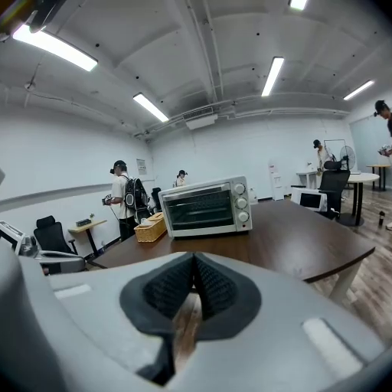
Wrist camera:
What's the camera depth reading for the surface at [107, 160]? No need to be exact. Spell it out.
Answer: Two hundred forty-seven centimetres
Is the surface at [247, 222] further away from the camera than the surface at [212, 90]?
Answer: Nope
Are the camera and the toaster oven at [205, 206] separated by more than 100 centimetres?
Answer: Nope
I need to know: is the surface at [293, 218] over 20 centimetres from the camera?
Answer: Yep
